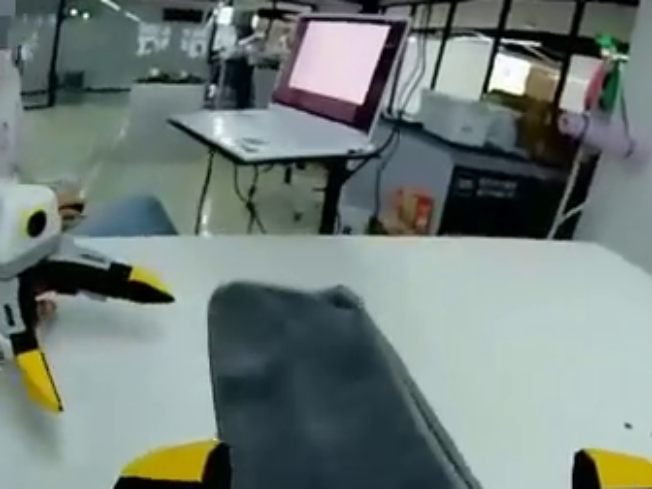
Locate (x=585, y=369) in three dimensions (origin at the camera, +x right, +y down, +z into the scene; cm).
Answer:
(30.7, 15.0, 40.4)

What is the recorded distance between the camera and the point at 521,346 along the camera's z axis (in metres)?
0.440

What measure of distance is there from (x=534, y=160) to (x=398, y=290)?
2.208 m

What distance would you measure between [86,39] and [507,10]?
223.81 inches

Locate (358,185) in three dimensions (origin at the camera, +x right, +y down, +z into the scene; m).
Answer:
(0.222, -0.419, 2.881)

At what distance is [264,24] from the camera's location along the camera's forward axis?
5.390m

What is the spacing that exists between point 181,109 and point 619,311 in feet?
11.334

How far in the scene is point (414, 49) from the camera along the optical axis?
5.410 meters

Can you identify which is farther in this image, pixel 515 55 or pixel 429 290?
pixel 515 55

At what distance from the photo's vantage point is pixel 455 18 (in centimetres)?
453.6

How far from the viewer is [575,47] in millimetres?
2950

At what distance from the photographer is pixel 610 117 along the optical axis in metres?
1.835

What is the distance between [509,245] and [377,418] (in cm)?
58.4

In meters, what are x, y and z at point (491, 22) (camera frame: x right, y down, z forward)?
(1.799, -2.610, 3.952)

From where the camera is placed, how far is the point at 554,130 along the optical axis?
2.338 metres

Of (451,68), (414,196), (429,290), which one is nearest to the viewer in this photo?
(429,290)

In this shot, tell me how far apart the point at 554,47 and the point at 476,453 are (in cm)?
414.1

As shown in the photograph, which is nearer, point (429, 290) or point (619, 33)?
point (429, 290)

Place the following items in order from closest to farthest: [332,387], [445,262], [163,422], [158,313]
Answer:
[163,422] < [332,387] < [158,313] < [445,262]

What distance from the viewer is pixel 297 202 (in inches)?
120.46

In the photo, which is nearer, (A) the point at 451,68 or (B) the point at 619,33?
(B) the point at 619,33

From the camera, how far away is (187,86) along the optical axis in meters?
3.136

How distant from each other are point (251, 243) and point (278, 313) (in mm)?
211
